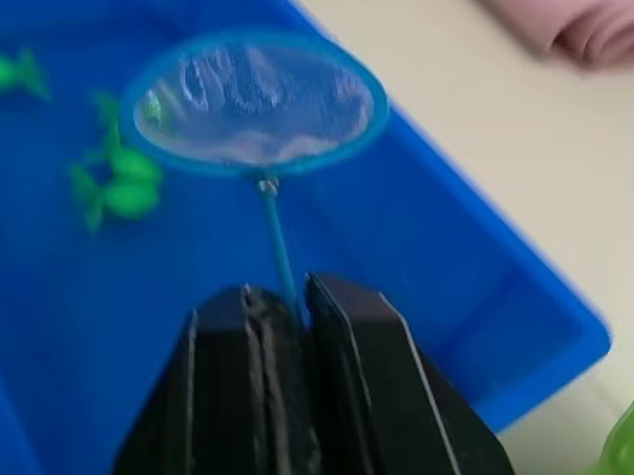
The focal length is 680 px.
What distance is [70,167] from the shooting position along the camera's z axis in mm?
297

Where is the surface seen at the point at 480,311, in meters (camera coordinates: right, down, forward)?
(0.066, 0.030, 0.286)

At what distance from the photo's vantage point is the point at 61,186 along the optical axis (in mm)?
289

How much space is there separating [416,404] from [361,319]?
1.2cm

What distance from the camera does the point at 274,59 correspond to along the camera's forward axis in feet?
0.710

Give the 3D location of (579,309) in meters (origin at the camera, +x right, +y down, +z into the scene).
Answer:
(0.094, 0.026, 0.258)

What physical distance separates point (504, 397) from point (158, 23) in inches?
10.61

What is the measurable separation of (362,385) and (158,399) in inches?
0.80

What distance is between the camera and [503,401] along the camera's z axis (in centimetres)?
21.8

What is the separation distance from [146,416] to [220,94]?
0.504 ft

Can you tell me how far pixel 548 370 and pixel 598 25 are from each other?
0.392 m

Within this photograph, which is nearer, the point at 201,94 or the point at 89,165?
the point at 201,94

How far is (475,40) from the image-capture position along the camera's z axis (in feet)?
1.716

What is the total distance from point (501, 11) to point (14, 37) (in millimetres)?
378

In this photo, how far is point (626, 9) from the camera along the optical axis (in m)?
0.541

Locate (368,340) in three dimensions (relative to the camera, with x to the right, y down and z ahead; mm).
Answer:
(5, 11, 71)

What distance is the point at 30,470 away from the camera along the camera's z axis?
15.7 centimetres

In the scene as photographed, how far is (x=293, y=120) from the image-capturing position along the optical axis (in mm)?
202

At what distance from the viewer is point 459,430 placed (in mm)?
65
